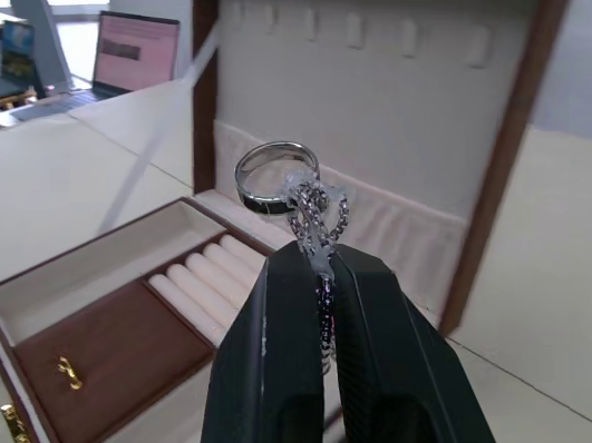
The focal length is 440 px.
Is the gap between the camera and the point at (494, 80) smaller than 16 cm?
No
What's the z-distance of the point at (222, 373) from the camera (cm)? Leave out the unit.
6.6
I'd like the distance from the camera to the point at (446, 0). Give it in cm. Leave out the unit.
19.8
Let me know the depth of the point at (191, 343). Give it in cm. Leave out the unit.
22.8
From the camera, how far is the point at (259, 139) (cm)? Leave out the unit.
32.0
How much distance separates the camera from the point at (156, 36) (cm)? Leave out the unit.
110.6
